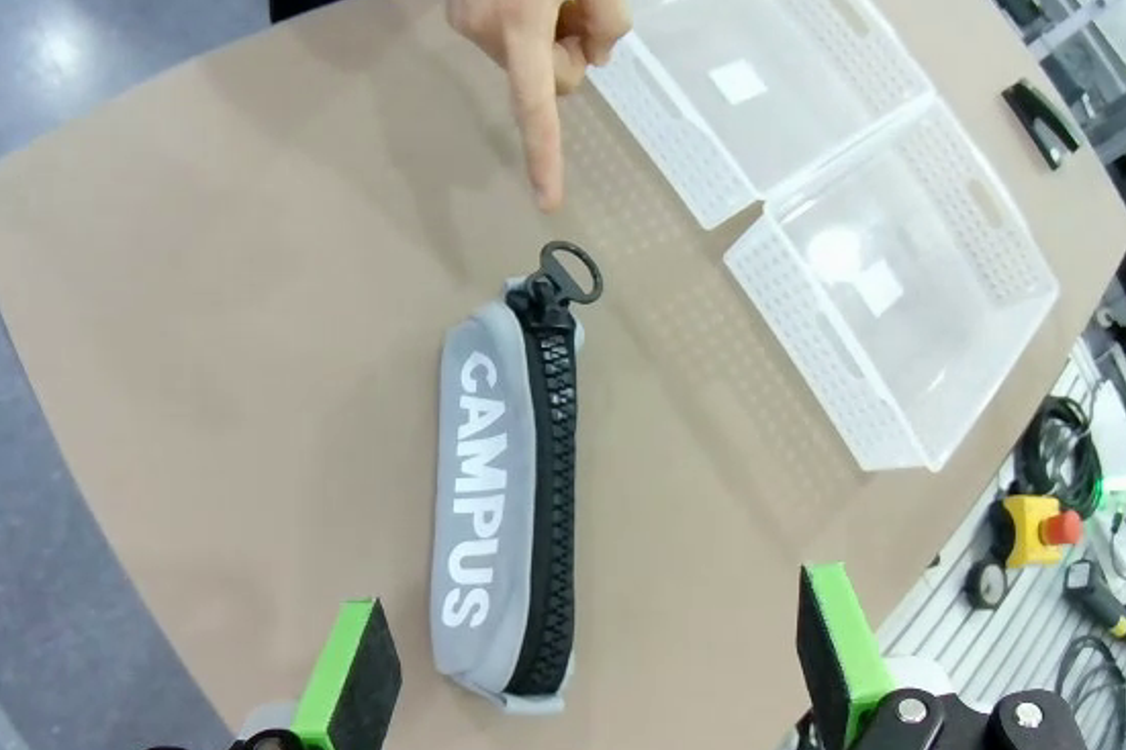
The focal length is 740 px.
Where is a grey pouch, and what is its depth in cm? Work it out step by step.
Position in the image: (509, 483)
Opposite edges: (492, 698), (523, 279)
Apparent size = sqrt((523 - 492)**2 + (698 - 279)**2) = 420 px
True size ~ 21.3 cm
Depth = focal length * true size / apparent size = 740 * 21.3 / 420 = 37.5 cm
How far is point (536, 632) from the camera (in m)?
0.329
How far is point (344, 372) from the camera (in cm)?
41.7
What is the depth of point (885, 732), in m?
0.085
